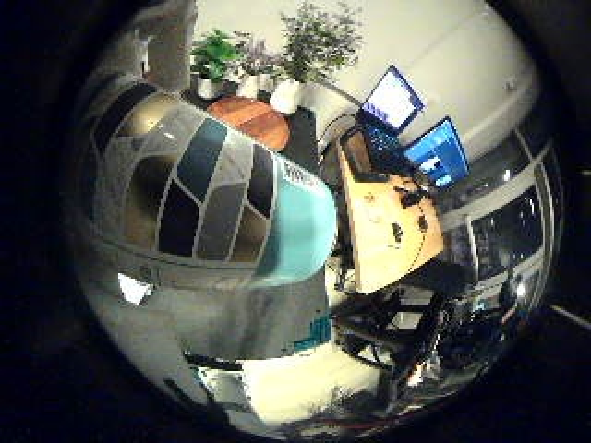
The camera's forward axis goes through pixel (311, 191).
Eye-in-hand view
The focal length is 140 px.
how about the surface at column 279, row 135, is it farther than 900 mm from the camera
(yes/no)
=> no
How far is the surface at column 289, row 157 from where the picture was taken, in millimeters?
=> The camera is 442 mm from the surface at column 289, row 157.
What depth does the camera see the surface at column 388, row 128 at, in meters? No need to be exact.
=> Around 0.62 m.
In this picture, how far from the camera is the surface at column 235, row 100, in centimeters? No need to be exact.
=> The camera is 37 cm from the surface at column 235, row 100.
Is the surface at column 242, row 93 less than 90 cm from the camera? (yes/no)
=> yes
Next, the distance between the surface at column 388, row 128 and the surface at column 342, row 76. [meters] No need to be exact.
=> 0.34 m or so.
